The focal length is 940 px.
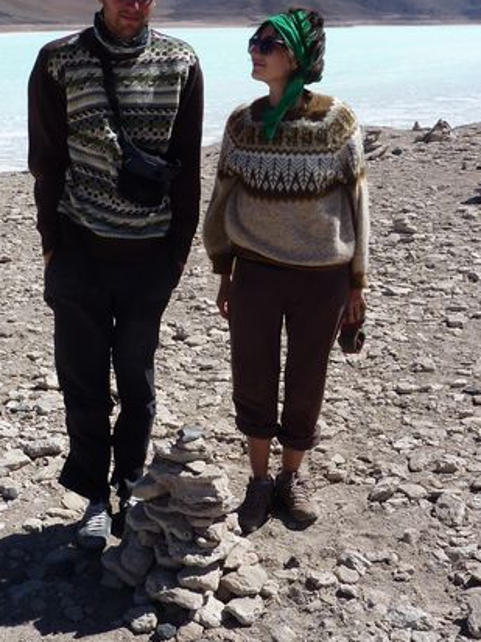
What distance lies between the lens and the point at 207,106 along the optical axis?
17558 mm

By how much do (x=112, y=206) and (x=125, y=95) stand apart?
30 cm

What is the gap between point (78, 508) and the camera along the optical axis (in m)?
3.24

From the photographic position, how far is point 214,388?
14.1ft

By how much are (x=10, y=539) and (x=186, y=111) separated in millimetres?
1503

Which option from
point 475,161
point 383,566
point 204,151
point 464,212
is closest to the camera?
point 383,566

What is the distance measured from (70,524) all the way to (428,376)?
1.92m

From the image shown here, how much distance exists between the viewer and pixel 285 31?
2547 millimetres

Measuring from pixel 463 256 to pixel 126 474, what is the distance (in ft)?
12.6

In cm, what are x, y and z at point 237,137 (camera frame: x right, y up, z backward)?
(-1, 53, -275)

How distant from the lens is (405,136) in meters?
13.2

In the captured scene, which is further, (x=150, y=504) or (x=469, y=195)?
(x=469, y=195)

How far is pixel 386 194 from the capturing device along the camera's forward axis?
28.8 ft

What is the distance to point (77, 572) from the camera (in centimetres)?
288

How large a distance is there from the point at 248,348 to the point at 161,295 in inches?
14.4

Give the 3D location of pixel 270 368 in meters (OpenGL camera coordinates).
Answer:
(0.09, -0.15, -3.00)

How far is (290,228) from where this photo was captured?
2.74m

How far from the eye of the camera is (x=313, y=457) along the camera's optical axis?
360 centimetres

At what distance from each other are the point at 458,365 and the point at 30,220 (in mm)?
4579

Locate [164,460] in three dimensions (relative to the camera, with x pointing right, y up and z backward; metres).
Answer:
(-0.23, -0.41, -2.78)

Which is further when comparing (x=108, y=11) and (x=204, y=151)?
(x=204, y=151)

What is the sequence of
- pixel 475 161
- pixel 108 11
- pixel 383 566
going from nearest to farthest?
pixel 108 11, pixel 383 566, pixel 475 161

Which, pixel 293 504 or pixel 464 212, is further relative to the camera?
pixel 464 212
